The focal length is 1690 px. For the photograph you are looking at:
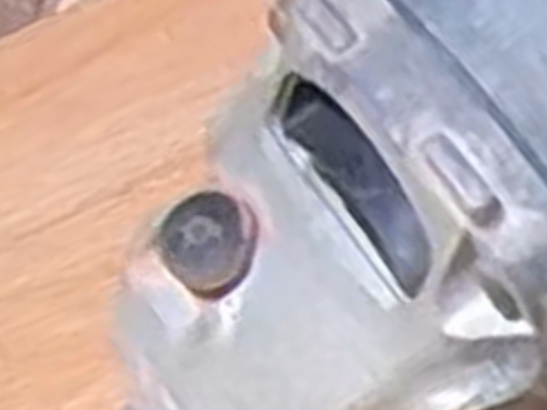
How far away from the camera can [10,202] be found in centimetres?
36.5

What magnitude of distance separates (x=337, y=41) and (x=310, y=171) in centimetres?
2.1

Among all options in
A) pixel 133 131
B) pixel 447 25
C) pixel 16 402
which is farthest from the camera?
pixel 133 131

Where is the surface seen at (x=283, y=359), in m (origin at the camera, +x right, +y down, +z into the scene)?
(0.001, 0.022, 0.238)

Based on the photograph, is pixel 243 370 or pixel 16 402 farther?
pixel 16 402

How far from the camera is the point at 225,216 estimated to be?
247 mm

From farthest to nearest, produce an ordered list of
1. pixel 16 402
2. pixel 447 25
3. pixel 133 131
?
pixel 133 131 → pixel 16 402 → pixel 447 25

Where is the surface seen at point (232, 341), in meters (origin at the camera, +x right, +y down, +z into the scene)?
(-0.006, 0.020, 0.243)

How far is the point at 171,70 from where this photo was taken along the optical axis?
389 millimetres

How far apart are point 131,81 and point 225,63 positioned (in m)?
0.022

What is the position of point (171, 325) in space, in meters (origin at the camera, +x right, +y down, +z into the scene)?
(-0.015, 0.018, 0.250)

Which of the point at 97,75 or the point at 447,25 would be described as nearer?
the point at 447,25

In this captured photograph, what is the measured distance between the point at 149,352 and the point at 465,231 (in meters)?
0.059

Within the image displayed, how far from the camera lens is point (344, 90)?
0.231 metres

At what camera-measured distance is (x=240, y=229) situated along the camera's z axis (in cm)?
24.5

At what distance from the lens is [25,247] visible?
14.03 inches

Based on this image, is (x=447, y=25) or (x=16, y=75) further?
(x=16, y=75)

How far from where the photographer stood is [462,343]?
0.224m

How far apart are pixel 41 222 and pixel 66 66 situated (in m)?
0.048

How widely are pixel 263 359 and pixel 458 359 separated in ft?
0.098

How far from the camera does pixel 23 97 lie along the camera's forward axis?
38.7cm

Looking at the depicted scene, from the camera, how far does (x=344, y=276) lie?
0.771 ft
